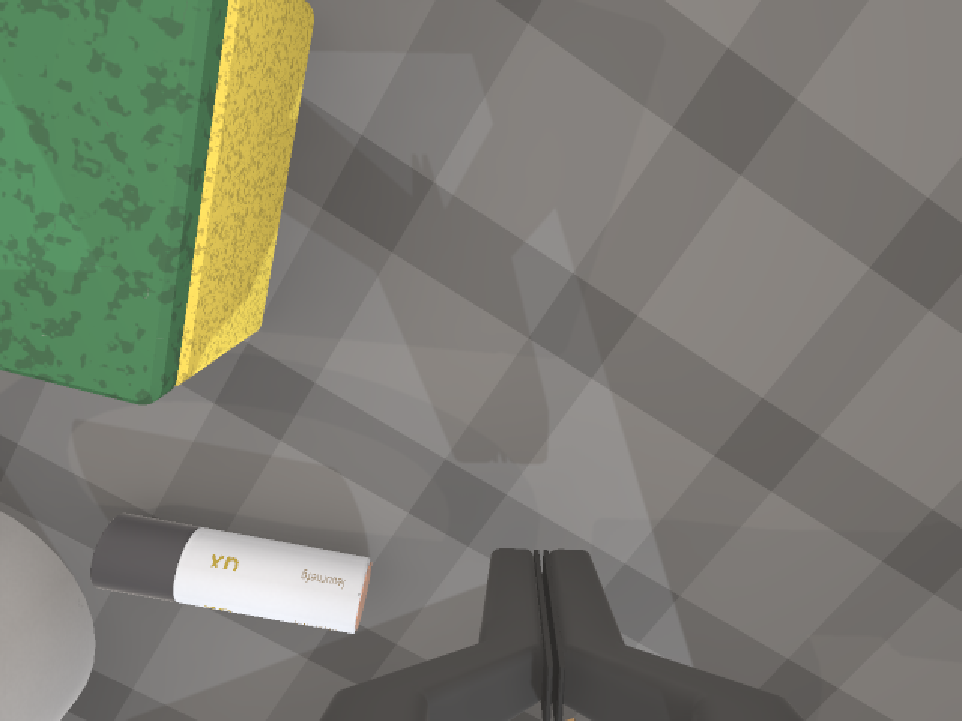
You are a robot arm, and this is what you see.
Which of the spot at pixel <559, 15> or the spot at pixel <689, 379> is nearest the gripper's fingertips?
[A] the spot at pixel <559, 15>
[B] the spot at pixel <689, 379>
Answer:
[B] the spot at pixel <689, 379>
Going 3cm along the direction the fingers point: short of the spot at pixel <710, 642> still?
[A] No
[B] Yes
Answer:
[A] No
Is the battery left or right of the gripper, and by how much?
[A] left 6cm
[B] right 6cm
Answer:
[A] left 6cm
